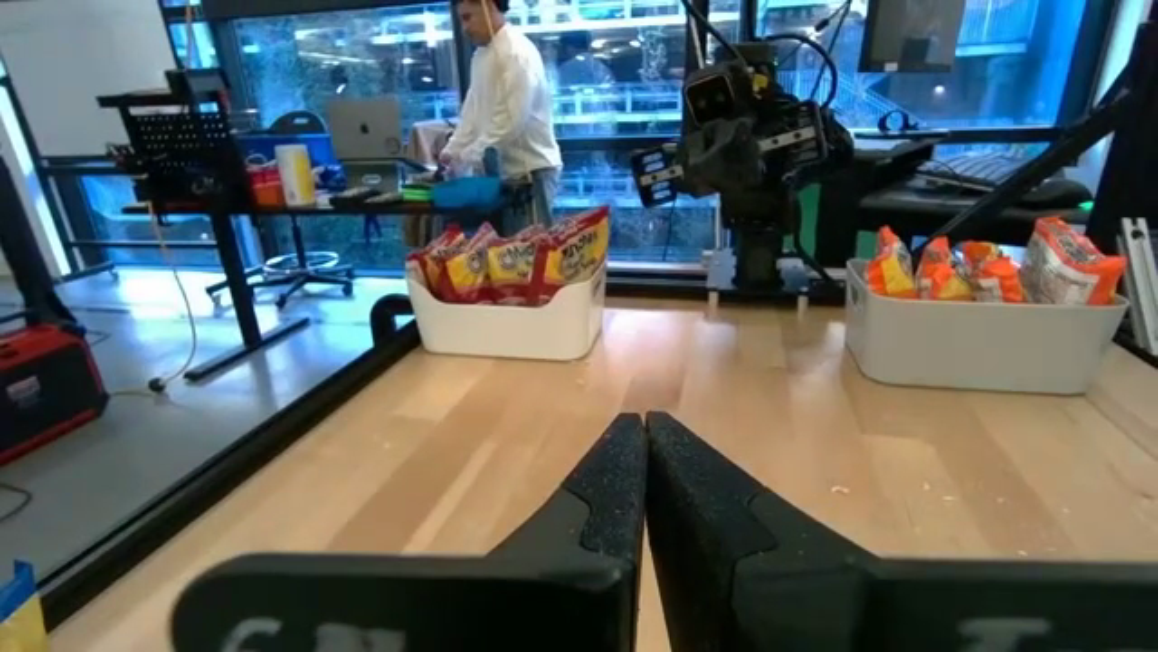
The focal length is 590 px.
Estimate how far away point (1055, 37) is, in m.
2.904
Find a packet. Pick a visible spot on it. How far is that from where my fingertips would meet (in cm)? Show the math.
Where the fingertips would meet: pixel (638, 435), depth ≈ 11.0 cm
Packet: pixel (1072, 274), depth ≈ 46.0 cm
Forward = object depth - fingertip depth = 46.0 - 11.0 = 35.0 cm
Right of the fingertips ≈ 37.7 cm
Down from the fingertips ≈ -6.5 cm
Distance = √(forward² + right² + down²) = √(35.0² + 37.7² + (-6.5)²) = 51.9 cm
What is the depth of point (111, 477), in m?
1.874
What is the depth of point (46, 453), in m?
2.023
